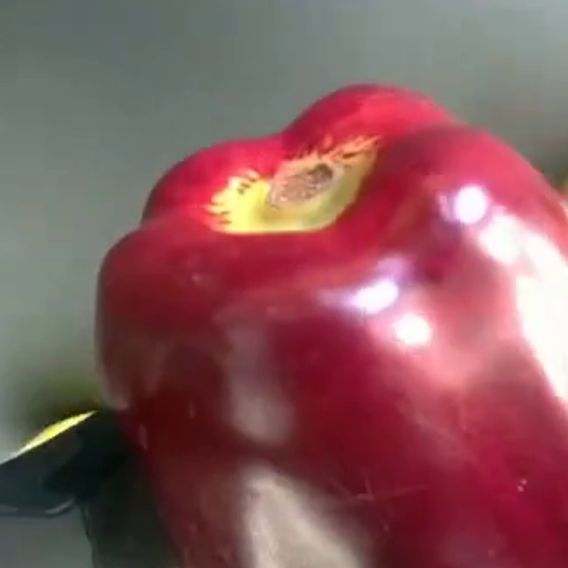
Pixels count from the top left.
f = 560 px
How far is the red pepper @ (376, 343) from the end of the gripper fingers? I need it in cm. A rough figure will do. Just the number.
6

